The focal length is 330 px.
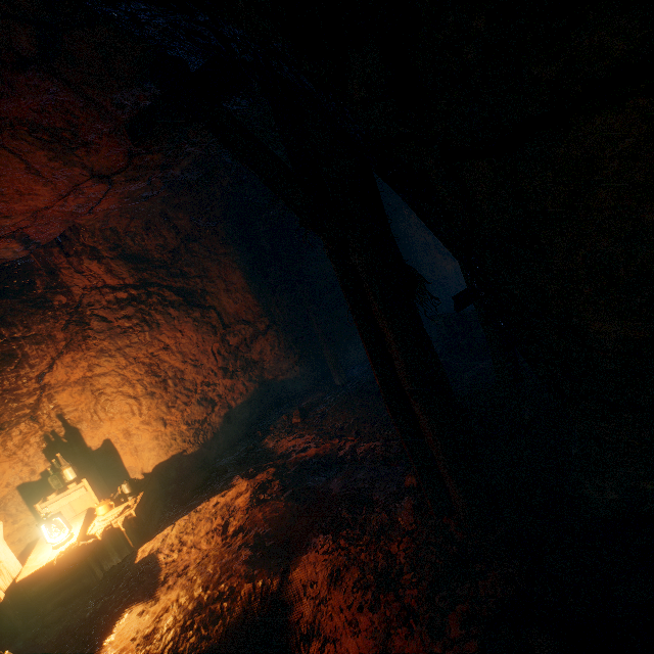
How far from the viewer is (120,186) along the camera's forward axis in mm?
4074

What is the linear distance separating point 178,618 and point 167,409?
12.2 feet

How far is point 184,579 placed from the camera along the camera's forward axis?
135 inches

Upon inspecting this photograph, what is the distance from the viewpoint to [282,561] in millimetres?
3219

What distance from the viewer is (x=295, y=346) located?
770cm

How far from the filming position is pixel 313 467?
4707mm

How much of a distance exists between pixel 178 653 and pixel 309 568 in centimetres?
119

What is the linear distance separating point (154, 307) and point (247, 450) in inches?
124

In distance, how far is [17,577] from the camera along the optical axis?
3771 millimetres

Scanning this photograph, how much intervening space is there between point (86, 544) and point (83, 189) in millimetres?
4228

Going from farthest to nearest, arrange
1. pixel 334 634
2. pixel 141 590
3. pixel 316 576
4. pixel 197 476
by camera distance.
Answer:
pixel 197 476, pixel 141 590, pixel 316 576, pixel 334 634

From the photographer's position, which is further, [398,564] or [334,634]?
[398,564]

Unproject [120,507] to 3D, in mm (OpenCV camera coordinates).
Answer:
(-2907, 2534, 4594)

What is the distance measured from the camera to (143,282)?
231 inches

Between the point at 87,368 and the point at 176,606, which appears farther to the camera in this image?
the point at 87,368

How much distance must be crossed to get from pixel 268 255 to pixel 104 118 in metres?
4.20

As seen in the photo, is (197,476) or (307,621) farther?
(197,476)

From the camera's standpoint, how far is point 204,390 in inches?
259

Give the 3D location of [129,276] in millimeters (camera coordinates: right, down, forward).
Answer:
(-3463, -886, 5727)

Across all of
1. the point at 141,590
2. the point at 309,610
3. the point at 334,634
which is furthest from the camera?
the point at 141,590

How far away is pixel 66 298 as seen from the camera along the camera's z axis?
5.54 m

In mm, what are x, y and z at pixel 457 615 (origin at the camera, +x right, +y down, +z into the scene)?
(879, 1948, 2207)

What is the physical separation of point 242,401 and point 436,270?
22.0ft
